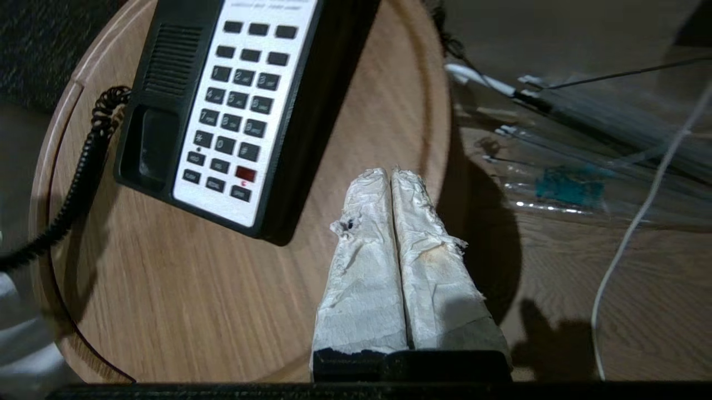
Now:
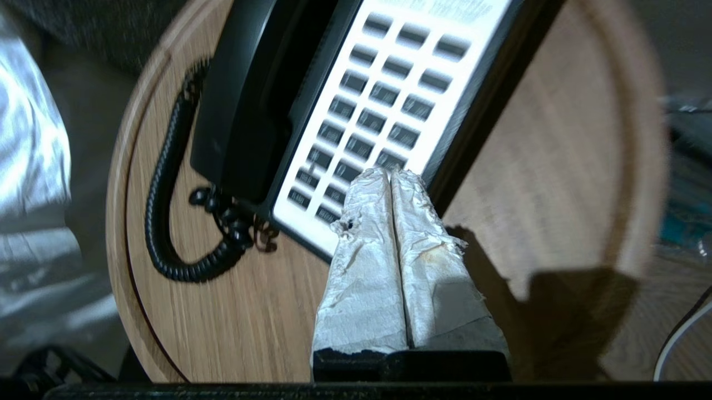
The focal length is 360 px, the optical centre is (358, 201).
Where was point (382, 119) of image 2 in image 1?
[244, 96]
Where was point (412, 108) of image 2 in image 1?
[265, 85]
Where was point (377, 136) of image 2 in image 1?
[243, 112]
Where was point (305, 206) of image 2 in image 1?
[197, 182]
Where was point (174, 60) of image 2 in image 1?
[86, 90]
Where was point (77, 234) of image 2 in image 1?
[12, 278]
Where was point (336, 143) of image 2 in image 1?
[213, 124]
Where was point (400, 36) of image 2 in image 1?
[251, 33]
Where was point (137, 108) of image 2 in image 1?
[57, 136]
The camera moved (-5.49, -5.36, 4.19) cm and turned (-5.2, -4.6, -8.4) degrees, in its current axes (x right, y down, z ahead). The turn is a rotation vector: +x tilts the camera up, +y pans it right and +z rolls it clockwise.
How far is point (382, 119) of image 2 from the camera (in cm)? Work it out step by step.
In image 1: (244, 96)
Lens distortion: small
With the camera's turn undone = (244, 96) rotated by (5.2, 4.6, 8.4) degrees = (291, 48)
Disparity in x = 291 - 382 = -91 px
Pixels from centre = 291 - 358 = -67 px
Depth = (focal length · move right - pixels from centre · move ahead) / disparity = (360 · (-5.49) - (-67) · 4.19) / (-91) = (-1976.4 - (-280.73)) / (-91) = -1695.67 / (-91) = 18.6 cm
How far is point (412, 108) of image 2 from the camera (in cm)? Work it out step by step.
In image 1: (265, 85)
Lens distortion: small
With the camera's turn undone = (265, 85) rotated by (5.2, 4.6, 8.4) degrees = (313, 39)
Disparity in x = 313 - 412 = -99 px
Pixels from centre = 313 - 358 = -45 px
Depth = (focal length · move right - pixels from centre · move ahead) / disparity = (360 · (-5.49) - (-45) · 4.19) / (-99) = (-1976.4 - (-188.55)) / (-99) = -1787.85 / (-99) = 18.1 cm
